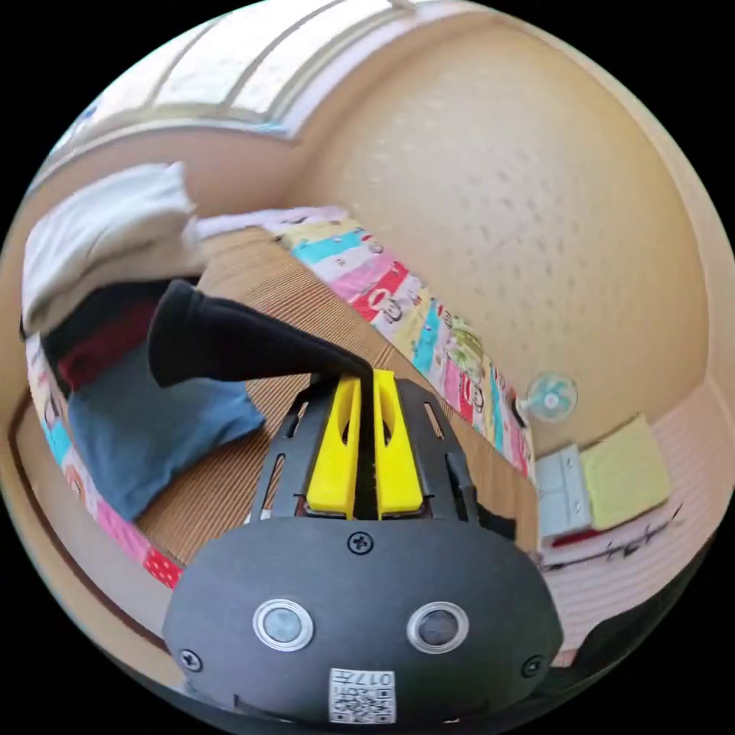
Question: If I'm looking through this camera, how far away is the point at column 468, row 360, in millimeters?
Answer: Looks like 1190mm.

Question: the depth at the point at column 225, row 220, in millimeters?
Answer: Its depth is about 616mm.

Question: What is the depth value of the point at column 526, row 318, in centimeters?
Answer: That's 123.9cm.

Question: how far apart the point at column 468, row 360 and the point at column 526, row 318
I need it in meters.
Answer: Roughly 0.595m in a straight line.

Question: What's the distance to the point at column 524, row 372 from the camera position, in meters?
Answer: Roughly 1.489m.

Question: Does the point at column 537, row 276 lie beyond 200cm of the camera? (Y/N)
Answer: N

